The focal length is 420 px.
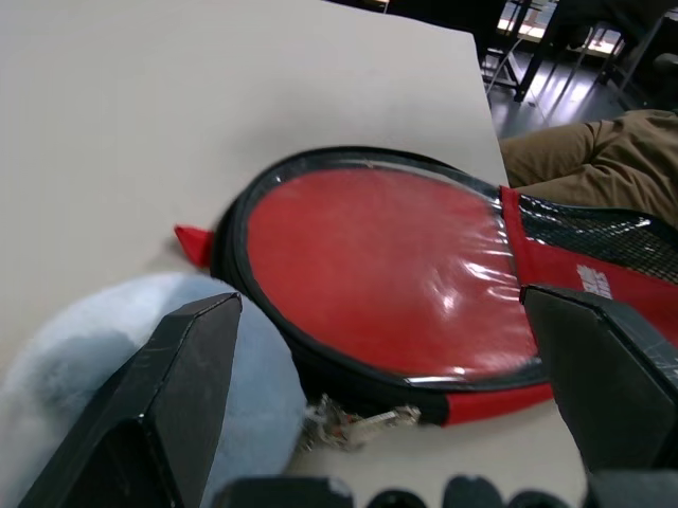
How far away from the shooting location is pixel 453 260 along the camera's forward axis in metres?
0.22

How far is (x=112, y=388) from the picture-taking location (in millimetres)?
62

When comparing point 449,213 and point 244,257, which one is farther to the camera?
point 449,213

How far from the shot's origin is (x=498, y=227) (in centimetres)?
24.5

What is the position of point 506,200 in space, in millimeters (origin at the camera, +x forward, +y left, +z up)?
(260, -103, 35)

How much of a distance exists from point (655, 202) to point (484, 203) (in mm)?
628

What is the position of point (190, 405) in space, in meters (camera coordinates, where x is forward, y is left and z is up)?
(0.070, 0.025, -0.025)

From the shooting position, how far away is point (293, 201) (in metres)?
0.22

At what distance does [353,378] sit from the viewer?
15.1cm

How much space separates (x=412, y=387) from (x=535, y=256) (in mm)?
123

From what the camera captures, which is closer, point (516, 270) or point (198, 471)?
point (198, 471)

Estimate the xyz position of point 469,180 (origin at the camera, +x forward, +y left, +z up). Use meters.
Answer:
(0.272, -0.084, 0.050)

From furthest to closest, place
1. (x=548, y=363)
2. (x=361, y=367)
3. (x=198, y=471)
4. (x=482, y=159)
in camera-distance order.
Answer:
(x=482, y=159), (x=361, y=367), (x=548, y=363), (x=198, y=471)

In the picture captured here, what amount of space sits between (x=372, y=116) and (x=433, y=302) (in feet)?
0.69

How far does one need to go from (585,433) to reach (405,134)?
0.29 m

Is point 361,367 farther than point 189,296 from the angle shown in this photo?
Yes

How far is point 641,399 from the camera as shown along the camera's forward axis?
0.06 meters

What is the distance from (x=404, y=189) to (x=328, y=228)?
0.208 ft

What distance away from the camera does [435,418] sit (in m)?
0.15

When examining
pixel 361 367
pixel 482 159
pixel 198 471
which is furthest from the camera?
pixel 482 159

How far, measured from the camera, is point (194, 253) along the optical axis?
19.5 cm

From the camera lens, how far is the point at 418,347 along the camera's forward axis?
0.17 metres

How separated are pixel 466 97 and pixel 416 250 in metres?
0.27
